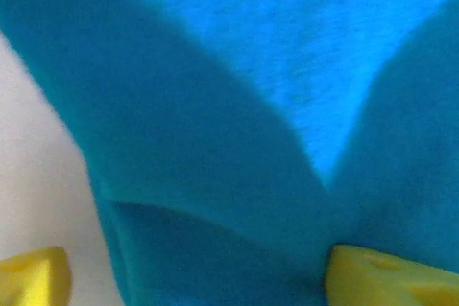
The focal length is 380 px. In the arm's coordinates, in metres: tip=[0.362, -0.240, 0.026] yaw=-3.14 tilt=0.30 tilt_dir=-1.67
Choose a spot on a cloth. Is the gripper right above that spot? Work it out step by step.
Cloth: at (268, 39)
Where the gripper would land: (197, 265)
Offset right in the image ≈ 0.016 m
Offset up in the image ≈ 0.055 m
Image right, in the arm's axes = (cos(yaw), sin(yaw)) = (cos(-3.14), sin(-3.14)) = (-1.000, -0.002)
Image up, in the arm's axes = (-sin(yaw), cos(yaw)) = (0.002, -1.000)
Move = offset right × image right + offset up × image up = 0.016 × (-1.000, -0.002) + 0.055 × (0.002, -1.000) = (-0.016, -0.055) m
New position = tip + move = (0.362, -0.240) + (-0.016, -0.055) = (0.346, -0.295) m
Distance to move = √((-0.016)² + (-0.055)²) = 0.057 m
Lined up (within 0.02 m)? 0.057 ≥ 0.02, so no
